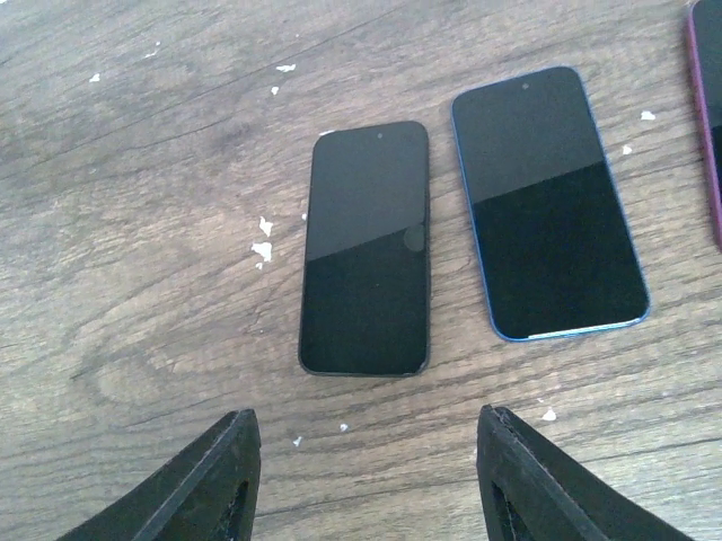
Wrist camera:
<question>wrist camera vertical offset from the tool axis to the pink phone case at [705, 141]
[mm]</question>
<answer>41 millimetres up in the wrist view.</answer>
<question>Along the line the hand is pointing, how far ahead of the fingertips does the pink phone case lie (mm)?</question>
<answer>The pink phone case: 151 millimetres.</answer>
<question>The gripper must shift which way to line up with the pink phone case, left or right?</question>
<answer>For the pink phone case, it's right.</answer>
